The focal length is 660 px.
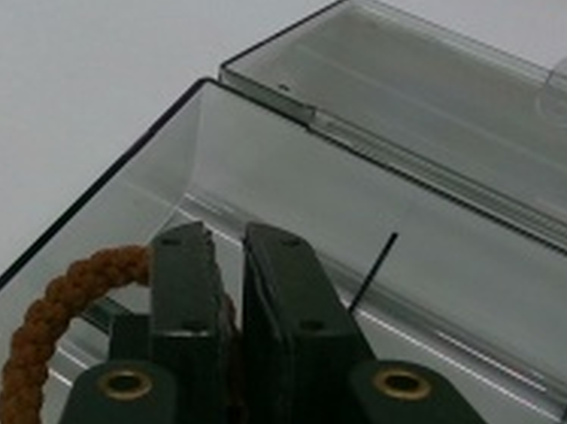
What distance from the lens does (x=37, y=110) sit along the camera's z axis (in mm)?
215

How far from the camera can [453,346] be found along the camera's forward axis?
7.23 inches

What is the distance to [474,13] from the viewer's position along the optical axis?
29.0cm

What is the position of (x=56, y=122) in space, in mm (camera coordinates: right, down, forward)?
(-76, -30, 212)

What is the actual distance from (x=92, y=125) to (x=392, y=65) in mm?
115

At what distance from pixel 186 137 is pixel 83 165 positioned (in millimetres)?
47

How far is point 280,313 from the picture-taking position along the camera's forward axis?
0.081 metres

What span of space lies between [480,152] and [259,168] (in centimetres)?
8.6

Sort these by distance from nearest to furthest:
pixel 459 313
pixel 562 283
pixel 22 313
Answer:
pixel 22 313, pixel 562 283, pixel 459 313

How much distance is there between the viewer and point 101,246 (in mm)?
159

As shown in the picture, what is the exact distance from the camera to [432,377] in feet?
0.247

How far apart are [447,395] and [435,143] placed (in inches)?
6.73

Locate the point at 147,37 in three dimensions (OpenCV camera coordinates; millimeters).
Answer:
(-52, -66, 247)

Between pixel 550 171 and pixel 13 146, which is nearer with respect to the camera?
pixel 13 146

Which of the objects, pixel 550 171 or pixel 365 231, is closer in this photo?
pixel 365 231

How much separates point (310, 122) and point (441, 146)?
8.0 centimetres

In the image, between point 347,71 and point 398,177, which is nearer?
point 398,177

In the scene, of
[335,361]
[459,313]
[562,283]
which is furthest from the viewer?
[459,313]

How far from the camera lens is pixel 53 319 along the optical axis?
0.356 feet

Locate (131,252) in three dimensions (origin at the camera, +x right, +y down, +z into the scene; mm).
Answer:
(-27, 7, 116)

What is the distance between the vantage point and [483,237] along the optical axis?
0.546 ft

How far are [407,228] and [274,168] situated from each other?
39 millimetres

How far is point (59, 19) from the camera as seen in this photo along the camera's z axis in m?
0.246
